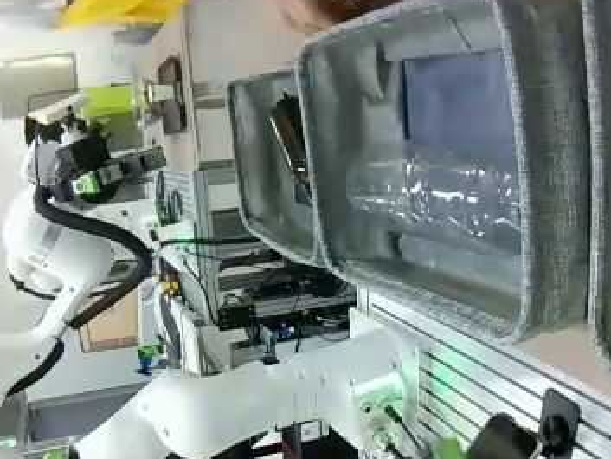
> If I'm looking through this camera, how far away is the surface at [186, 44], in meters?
2.15 m
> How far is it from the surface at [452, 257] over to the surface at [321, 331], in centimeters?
194 cm
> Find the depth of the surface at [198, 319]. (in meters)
2.37 m
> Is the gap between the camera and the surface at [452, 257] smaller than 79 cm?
yes
